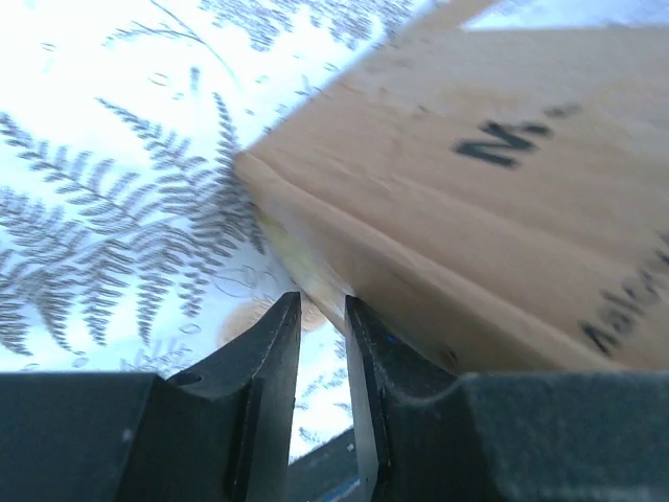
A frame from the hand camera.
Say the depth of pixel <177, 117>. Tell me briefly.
Looks like 6.2 inches.

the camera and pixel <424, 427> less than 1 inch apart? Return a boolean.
False

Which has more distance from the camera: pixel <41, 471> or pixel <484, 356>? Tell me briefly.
It would be pixel <484, 356>.

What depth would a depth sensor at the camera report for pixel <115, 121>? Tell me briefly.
About 5.7 inches from the camera.

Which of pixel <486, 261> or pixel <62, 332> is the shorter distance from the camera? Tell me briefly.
Pixel <486, 261>, it seems.

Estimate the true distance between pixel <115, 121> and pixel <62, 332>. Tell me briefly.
I'd say 3.3 inches.

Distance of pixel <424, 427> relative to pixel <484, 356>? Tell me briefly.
roughly 2.1 inches

